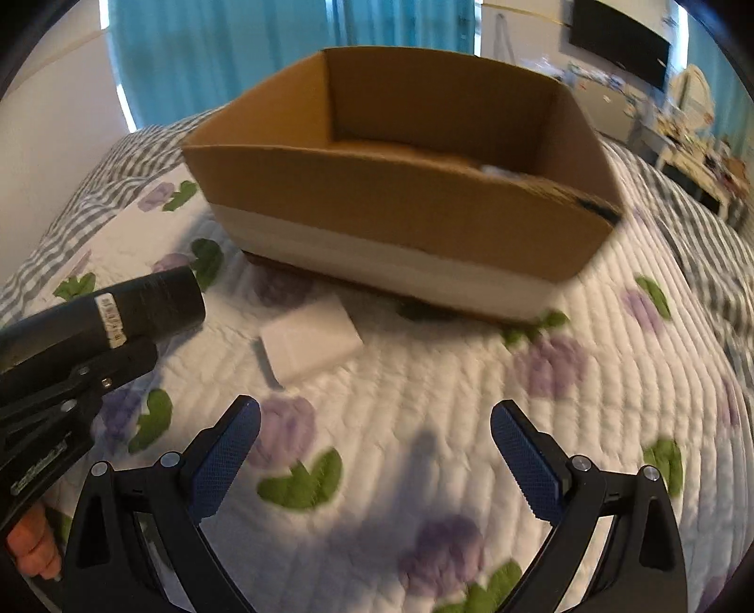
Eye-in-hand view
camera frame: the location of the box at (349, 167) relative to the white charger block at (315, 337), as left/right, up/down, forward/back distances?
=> right: 0.024 m, up: 0.066 m and back: 0.064 m
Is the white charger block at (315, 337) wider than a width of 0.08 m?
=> no
